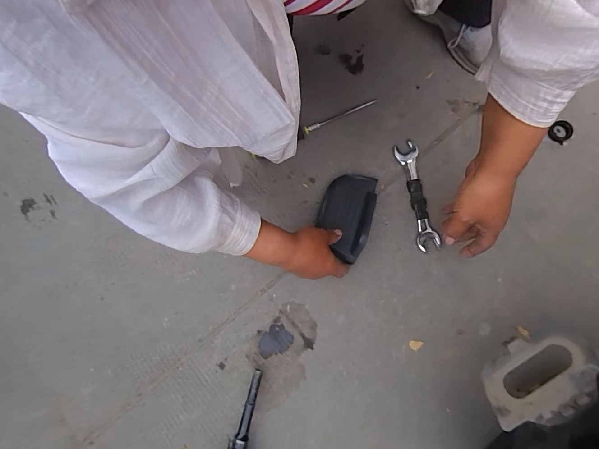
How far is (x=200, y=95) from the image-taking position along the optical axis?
0.197 meters

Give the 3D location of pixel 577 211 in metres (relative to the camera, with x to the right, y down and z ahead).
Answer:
(0.492, -0.023, 0.534)

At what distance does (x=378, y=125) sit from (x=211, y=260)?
1.302 feet

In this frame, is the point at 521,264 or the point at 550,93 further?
the point at 521,264

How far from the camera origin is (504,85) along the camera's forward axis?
0.954ft

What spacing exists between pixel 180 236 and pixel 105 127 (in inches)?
5.63

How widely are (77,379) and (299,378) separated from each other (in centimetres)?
36.8

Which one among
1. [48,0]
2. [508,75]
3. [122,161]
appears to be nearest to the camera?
[48,0]

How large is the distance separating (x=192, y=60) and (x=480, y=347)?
1.877ft

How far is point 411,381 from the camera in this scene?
0.496 m

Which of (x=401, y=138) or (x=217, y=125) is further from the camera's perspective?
(x=401, y=138)

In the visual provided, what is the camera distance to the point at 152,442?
49.0cm

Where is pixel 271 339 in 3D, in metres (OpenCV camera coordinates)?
(-0.047, 0.197, 0.517)

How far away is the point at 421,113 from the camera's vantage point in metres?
0.570

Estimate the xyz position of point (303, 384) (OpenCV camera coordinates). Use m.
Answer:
(0.006, 0.265, 0.501)

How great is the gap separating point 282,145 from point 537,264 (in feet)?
1.668

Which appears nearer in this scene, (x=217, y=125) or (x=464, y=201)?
(x=217, y=125)

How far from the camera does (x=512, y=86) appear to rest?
284 mm

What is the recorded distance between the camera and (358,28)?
23.80 inches

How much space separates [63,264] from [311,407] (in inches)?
19.53

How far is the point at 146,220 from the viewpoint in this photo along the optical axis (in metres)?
0.301

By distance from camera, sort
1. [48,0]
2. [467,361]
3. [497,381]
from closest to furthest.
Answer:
1. [48,0]
2. [497,381]
3. [467,361]

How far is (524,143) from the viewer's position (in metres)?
0.308
